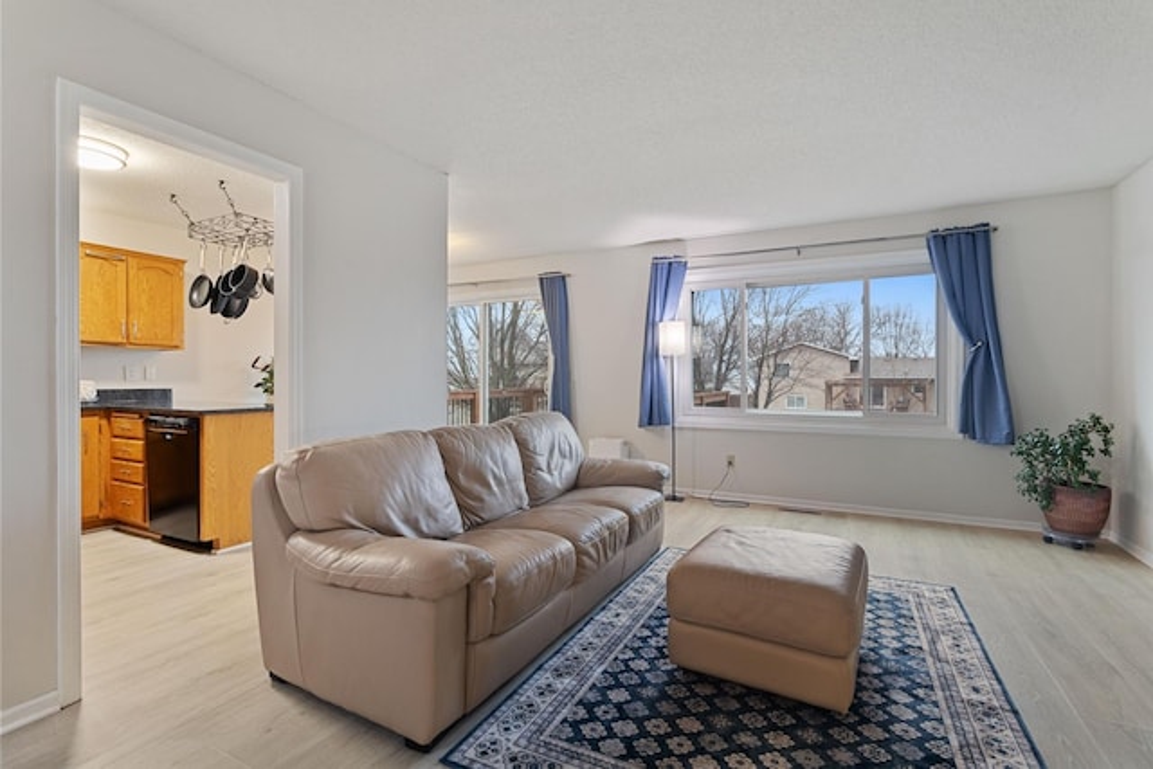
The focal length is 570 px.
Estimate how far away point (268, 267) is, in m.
4.047
